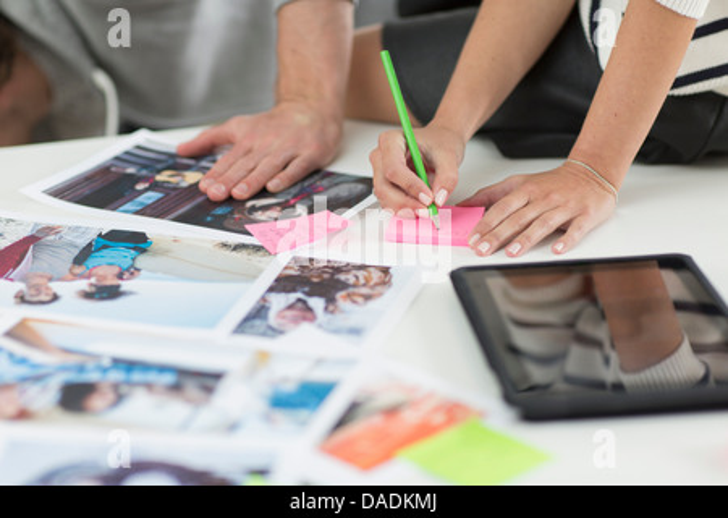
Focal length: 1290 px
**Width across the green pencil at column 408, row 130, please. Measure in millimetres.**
7mm

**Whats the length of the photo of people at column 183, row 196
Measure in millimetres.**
289mm

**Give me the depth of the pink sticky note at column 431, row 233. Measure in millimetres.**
992mm

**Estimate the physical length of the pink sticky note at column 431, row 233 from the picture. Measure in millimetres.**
75mm

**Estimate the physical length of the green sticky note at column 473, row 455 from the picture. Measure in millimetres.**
87mm

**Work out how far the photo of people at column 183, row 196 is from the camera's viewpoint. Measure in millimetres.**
1084mm

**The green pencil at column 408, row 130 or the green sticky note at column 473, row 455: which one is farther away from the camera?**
the green pencil

